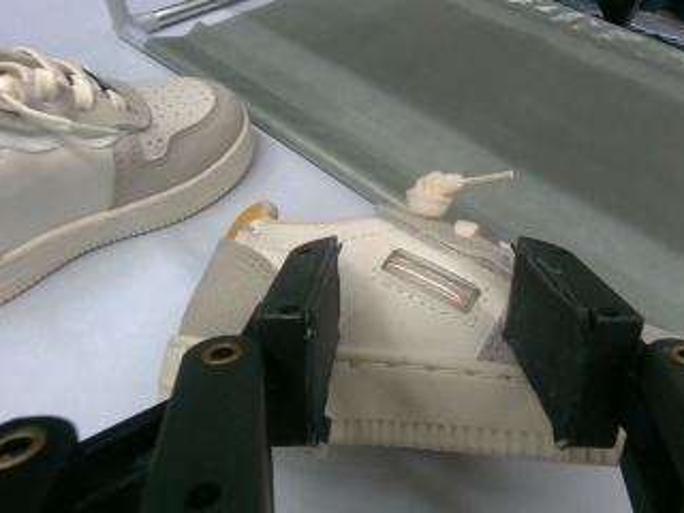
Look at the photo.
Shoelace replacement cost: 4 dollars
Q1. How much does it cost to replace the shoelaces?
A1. Replacing the shoelaces costs 4 dollars.

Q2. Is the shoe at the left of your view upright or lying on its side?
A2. It is upright, resting on its sole.

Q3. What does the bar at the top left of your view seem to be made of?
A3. It seems to be made of shiny metal.

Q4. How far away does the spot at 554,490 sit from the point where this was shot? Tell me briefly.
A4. 14.7 cm.

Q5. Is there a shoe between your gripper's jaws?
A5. Yes, there is.

